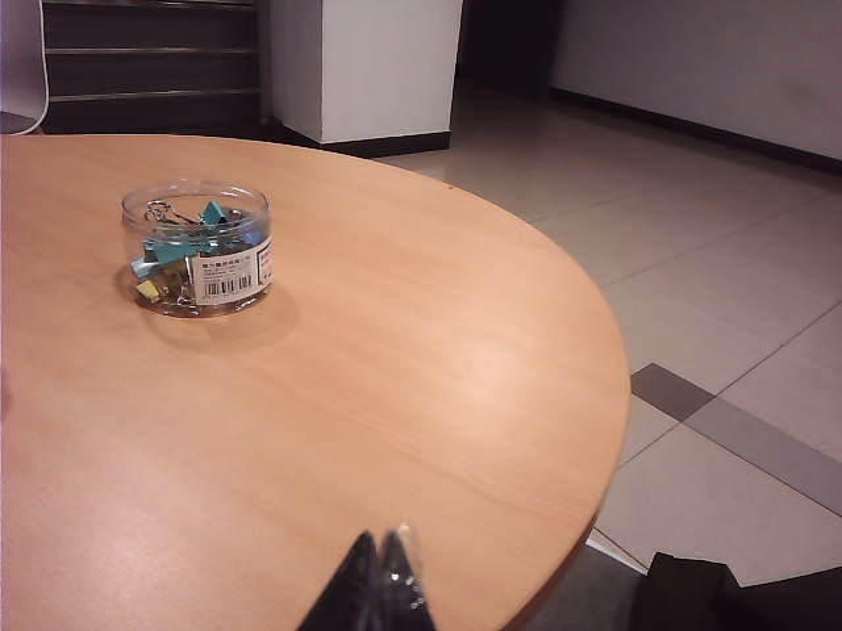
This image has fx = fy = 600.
(1) In the direction the gripper is pointing, how far off is the clip box at (x=198, y=250) in mm?
Solution: 301 mm
(2) to reach the clip box at (x=198, y=250) do the jaws go right?
Solution: no
